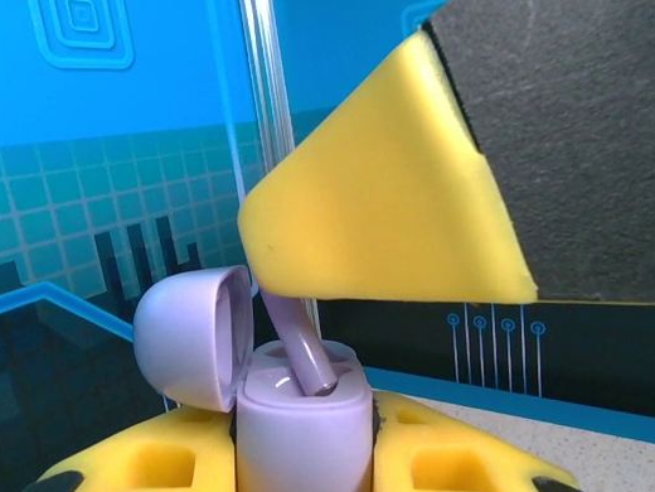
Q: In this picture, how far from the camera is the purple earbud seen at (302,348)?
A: 7.5 cm.
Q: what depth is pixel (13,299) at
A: 46.5 cm.
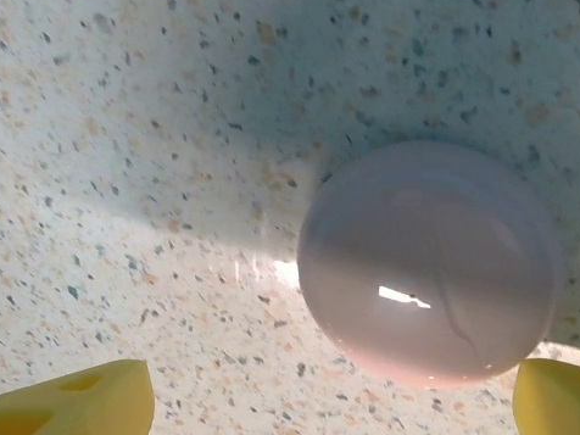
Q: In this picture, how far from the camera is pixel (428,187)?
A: 8.1 cm.
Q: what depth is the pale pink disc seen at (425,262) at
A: 8.4 cm.
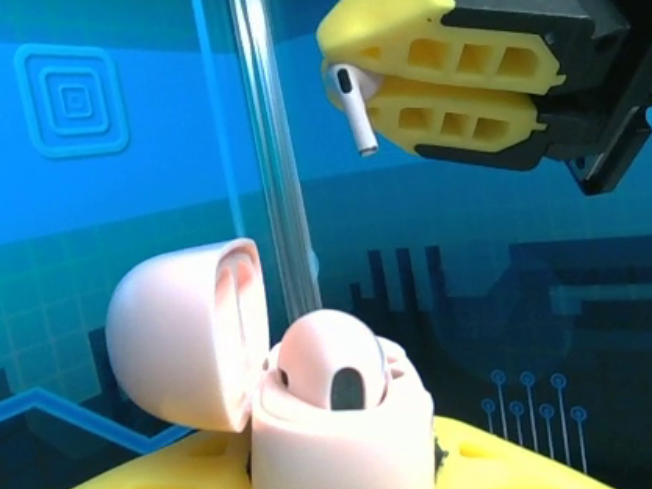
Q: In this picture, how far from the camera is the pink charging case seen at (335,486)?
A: 5.9 cm.
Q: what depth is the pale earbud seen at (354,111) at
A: 16.4 cm.
